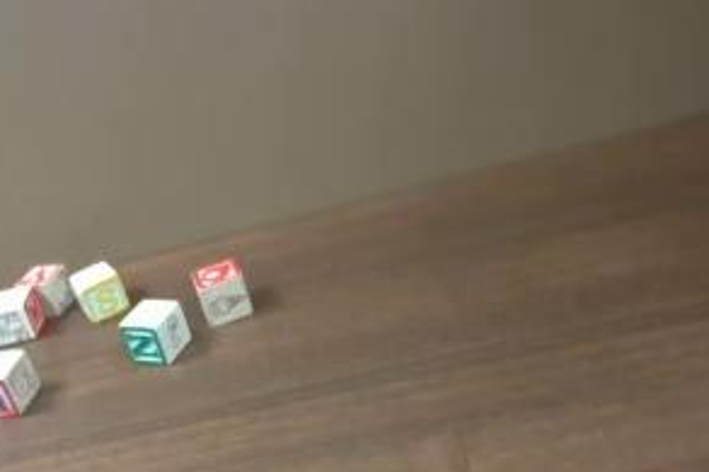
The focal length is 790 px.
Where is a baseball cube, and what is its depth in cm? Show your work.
Position in the image: (153, 330)
Endpoints: (122, 331), (189, 331)
Span in the image = 189 - 122 = 67 px
Physical span: about 4.2 cm
Distance = focal length * physical span / span in the image = 790 * 4.2 / 67 = 49.5 cm
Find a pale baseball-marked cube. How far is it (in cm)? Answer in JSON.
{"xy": [3, 378], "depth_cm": 46.7}
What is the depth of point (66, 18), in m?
0.566
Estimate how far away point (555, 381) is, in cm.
37.5
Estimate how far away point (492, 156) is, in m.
0.615
